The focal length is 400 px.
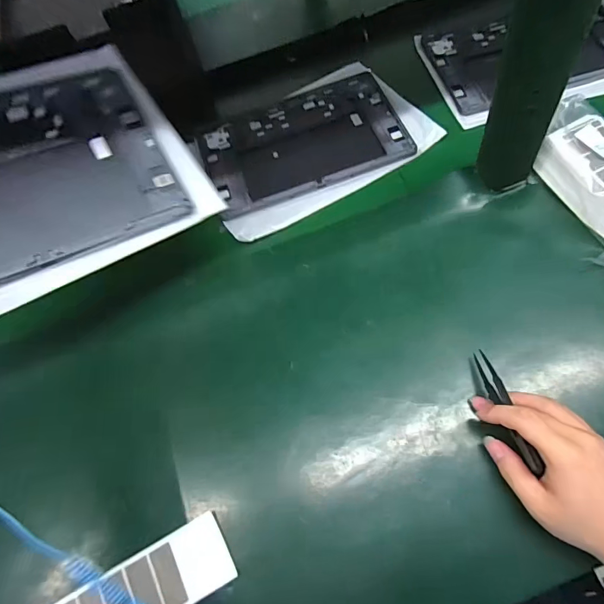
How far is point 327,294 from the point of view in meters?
0.42

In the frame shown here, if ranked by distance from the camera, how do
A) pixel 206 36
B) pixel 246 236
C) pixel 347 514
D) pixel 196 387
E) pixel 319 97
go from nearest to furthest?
pixel 347 514
pixel 196 387
pixel 246 236
pixel 319 97
pixel 206 36

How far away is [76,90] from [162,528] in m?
0.41

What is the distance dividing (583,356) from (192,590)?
1.317ft

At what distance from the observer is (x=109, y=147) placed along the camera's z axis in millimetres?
407

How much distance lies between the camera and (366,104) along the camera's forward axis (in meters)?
0.55

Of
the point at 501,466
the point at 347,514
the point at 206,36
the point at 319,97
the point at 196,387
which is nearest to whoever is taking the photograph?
the point at 501,466

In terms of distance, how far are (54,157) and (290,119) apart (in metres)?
0.29

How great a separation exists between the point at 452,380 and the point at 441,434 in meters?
0.05

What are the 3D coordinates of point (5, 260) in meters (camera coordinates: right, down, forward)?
(-0.238, -0.032, 0.361)

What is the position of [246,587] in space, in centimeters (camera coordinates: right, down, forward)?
(-4.4, 23.6, 32.4)

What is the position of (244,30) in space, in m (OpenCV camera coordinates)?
(-0.117, -0.594, 0.947)

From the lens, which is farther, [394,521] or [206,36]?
[206,36]

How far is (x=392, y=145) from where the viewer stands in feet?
1.66

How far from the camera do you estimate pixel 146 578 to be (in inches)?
13.52

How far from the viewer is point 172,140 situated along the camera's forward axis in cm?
41.6

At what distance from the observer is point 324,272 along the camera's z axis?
433 mm

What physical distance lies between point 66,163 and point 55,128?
36 millimetres

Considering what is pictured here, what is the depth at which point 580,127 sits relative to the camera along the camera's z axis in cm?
39.3

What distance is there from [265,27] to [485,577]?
42.36 inches

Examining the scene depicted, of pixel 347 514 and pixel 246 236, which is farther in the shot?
pixel 246 236

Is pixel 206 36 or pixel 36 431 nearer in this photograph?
pixel 36 431

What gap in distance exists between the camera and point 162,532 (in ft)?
1.17
